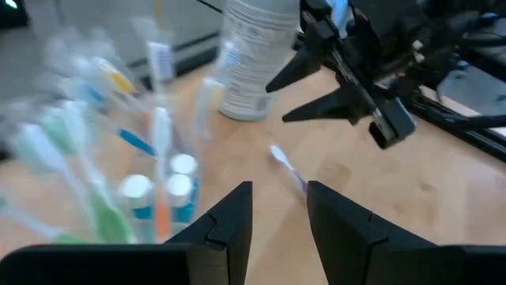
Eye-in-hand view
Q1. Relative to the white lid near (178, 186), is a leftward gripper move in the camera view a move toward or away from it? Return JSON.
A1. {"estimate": "toward"}

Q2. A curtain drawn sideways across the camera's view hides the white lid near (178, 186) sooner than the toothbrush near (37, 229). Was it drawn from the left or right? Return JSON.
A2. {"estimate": "right"}

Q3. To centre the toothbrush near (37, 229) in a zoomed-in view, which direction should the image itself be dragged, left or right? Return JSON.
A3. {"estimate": "right"}

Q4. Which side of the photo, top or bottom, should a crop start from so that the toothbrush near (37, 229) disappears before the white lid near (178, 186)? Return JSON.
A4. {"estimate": "bottom"}

